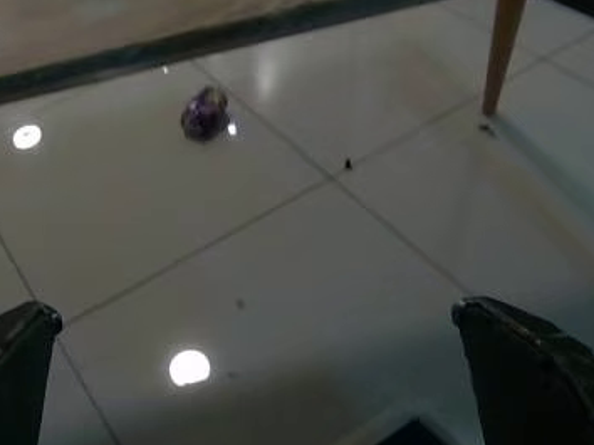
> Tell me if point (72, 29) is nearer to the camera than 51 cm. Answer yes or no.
Yes
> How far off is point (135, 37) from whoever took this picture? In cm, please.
Around 31 cm.
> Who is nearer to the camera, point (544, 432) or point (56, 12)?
That would be point (544, 432).
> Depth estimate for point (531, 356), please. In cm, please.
I'd estimate 9 cm.
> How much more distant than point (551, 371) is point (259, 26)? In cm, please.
Point (259, 26) is 23 cm farther back.
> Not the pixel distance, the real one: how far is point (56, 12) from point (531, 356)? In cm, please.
About 31 cm.
